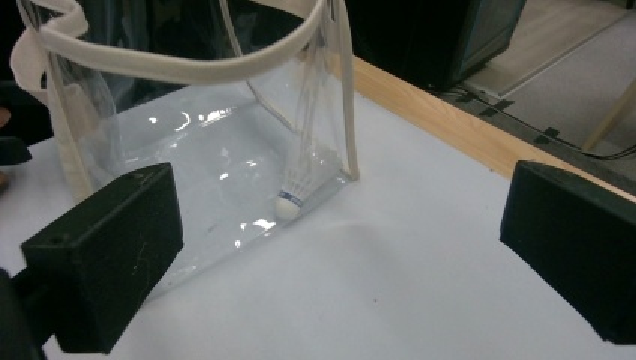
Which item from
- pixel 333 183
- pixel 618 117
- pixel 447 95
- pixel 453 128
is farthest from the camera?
pixel 447 95

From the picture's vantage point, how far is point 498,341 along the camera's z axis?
246 millimetres

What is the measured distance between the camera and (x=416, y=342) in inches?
9.77

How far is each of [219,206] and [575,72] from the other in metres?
2.112

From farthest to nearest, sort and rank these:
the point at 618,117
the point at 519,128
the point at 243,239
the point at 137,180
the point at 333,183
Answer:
the point at 519,128 > the point at 618,117 > the point at 333,183 > the point at 243,239 > the point at 137,180

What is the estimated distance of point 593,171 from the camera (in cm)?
124.5

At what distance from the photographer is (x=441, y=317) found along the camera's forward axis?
260 mm

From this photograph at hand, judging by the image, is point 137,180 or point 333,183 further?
point 333,183

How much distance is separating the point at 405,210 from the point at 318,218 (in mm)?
89

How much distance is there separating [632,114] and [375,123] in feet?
5.578

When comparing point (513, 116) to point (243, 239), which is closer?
point (243, 239)

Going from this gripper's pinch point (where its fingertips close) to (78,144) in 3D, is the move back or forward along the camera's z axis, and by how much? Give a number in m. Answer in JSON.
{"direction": "forward", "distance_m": 0.074}

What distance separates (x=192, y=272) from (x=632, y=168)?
163.9cm

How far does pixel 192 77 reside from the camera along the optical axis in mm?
136

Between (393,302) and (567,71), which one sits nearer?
(393,302)

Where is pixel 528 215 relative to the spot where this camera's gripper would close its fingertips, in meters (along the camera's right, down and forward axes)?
(0.044, 0.002, -0.031)

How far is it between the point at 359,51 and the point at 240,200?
4.841 ft

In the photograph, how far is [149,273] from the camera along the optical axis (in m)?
0.074

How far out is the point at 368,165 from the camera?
1.235ft

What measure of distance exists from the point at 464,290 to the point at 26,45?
396 mm

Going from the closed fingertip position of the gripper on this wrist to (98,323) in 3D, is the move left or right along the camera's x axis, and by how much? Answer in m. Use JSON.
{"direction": "left", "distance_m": 0.049}

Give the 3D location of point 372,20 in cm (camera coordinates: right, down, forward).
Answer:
(26.4, -76.2, 155.2)

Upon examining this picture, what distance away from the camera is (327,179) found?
0.364m

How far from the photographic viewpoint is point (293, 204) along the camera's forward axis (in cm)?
33.8

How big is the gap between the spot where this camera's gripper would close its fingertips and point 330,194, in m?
0.238

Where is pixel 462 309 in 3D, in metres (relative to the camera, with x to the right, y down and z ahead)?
(0.118, 0.106, 0.263)

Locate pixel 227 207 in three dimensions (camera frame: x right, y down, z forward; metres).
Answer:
(-0.095, 0.029, 0.342)
